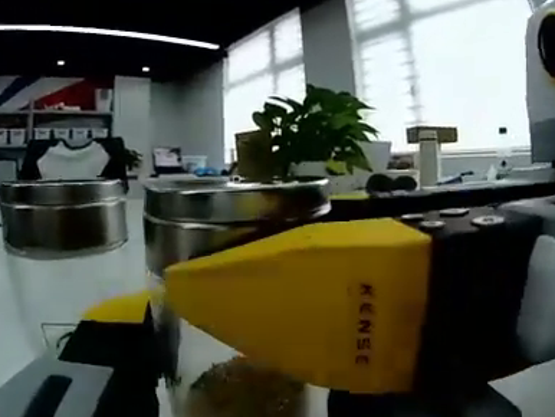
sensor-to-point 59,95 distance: 3.84 metres
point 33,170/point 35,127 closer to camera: point 33,170
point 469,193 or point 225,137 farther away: point 225,137
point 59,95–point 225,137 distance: 3.01 metres
